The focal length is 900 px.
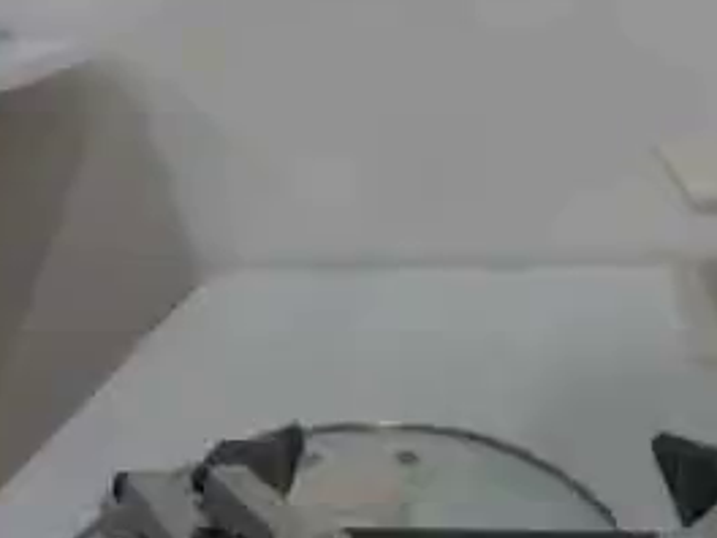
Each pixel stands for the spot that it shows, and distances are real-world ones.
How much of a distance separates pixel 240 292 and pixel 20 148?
244 millimetres

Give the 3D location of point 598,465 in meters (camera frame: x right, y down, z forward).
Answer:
(0.129, 0.104, 0.473)

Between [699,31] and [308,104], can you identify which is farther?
[308,104]

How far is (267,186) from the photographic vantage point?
77.1 cm

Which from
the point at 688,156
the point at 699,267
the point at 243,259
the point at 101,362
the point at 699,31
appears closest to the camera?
the point at 688,156

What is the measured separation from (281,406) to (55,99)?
1.246ft

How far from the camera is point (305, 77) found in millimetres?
724

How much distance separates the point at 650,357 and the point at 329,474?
22.4cm

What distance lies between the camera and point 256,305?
28.38 inches

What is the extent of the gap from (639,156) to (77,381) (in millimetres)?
574

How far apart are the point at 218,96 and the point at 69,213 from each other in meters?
0.188

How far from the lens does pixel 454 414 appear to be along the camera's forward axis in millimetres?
540

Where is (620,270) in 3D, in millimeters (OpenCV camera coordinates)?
(207, 1, 693)

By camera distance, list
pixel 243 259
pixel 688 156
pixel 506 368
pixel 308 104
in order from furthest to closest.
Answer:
pixel 243 259 > pixel 308 104 > pixel 506 368 > pixel 688 156

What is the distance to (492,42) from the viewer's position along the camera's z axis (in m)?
0.675

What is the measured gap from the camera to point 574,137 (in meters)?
0.686

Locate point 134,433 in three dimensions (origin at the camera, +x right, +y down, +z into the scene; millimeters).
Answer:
(-134, 99, 563)

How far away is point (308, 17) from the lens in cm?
70.6

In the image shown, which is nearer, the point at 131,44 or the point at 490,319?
the point at 490,319

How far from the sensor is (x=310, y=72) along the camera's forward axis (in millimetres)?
722

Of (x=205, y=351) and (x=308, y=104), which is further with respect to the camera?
(x=308, y=104)

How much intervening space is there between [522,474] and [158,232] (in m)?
0.455

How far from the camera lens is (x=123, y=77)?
764 mm
